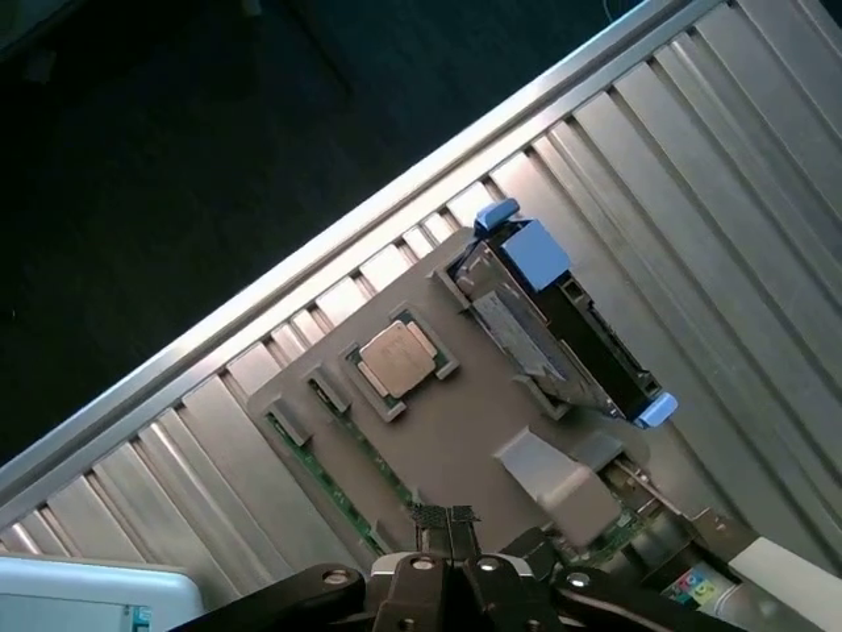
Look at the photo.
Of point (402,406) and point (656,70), point (402,406) is higher.
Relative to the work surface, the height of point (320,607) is 0.29 meters.
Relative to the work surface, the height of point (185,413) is 0.00 meters.
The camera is 0.38 meters above the work surface.
